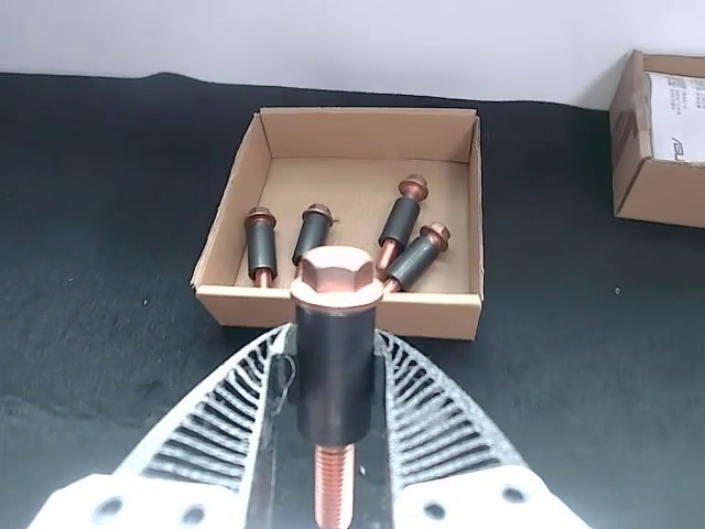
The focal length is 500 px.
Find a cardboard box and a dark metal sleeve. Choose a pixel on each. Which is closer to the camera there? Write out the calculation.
Cardboard box: at (344, 159), depth ≈ 38.5 cm
Dark metal sleeve: at (402, 217), depth ≈ 32.1 cm
Compare the depths: 32.1 < 38.5
Answer: dark metal sleeve
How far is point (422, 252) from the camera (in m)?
0.303
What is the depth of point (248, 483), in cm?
8.1
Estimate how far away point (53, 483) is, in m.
0.267
